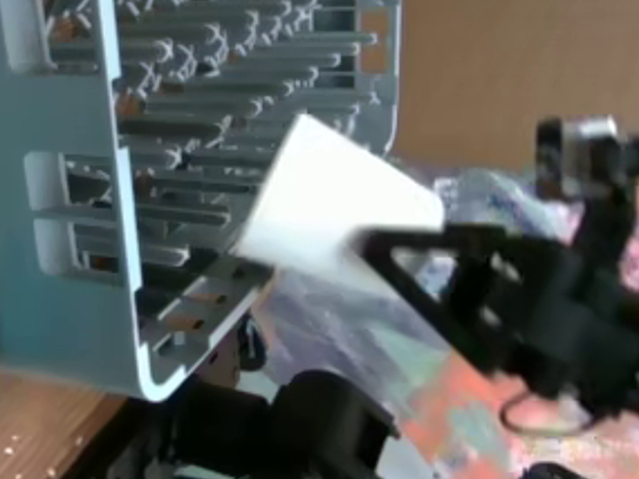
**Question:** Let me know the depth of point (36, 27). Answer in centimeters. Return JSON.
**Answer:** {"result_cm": 28.5}

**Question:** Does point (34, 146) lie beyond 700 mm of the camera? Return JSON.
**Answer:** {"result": false}

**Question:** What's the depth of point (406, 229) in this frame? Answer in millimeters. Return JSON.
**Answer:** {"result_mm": 358}

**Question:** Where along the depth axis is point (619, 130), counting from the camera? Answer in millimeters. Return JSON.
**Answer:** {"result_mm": 371}

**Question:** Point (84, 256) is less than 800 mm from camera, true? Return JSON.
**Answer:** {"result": true}

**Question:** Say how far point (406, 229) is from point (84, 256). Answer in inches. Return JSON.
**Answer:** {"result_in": 6.0}

